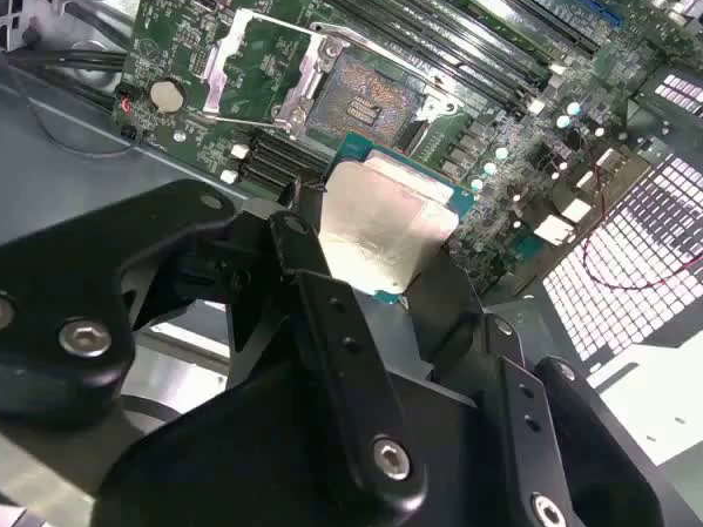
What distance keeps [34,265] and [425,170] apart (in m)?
0.103

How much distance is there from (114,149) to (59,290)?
0.267 meters

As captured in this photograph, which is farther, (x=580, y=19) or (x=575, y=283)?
(x=575, y=283)

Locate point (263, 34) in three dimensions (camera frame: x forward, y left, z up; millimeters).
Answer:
(269, 52, 135)

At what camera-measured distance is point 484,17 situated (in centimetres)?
26.0

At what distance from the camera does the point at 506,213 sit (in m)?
0.339

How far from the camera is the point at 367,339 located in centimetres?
8.1

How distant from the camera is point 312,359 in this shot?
7.4 centimetres

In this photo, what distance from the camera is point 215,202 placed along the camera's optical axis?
0.334 ft

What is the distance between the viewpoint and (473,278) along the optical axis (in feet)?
1.234

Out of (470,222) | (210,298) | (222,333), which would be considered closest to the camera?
(210,298)

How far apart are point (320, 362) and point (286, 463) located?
15mm

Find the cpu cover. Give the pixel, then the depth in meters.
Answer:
(214, 74), 0.236 meters

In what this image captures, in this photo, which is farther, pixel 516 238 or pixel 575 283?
pixel 516 238

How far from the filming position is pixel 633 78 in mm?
282

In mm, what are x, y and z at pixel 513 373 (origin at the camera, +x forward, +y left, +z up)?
(96, -33, -23)

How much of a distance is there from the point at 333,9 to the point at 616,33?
0.164 metres

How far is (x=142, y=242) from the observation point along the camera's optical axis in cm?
8.0
